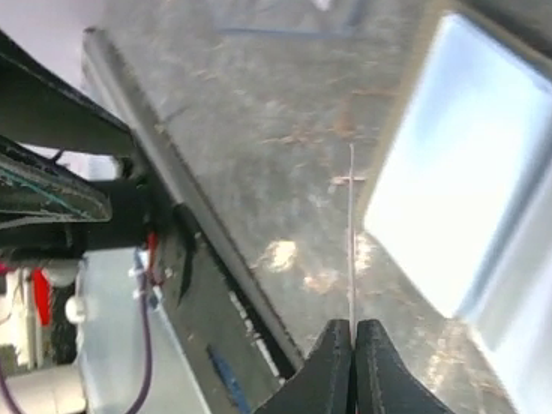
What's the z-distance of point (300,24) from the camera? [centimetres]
34.8 centimetres

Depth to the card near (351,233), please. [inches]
12.5 inches

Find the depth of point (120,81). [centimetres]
69.5 centimetres

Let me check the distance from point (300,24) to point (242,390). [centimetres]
25.3 centimetres

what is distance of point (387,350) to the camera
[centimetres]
11.6 centimetres

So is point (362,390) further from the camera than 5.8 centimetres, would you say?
yes

